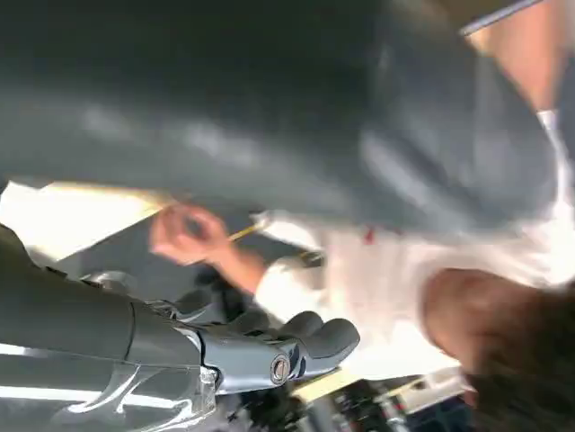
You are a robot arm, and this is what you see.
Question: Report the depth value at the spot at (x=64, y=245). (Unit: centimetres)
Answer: About 56.0 centimetres.

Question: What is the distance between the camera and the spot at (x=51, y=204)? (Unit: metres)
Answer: About 0.492 metres.

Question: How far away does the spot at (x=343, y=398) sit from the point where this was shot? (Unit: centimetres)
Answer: About 393.8 centimetres.

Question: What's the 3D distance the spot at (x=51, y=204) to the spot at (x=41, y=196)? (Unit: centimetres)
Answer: About 2.0 centimetres.

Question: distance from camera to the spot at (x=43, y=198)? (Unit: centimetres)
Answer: About 48.0 centimetres.

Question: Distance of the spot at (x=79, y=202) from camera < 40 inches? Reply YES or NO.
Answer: YES.

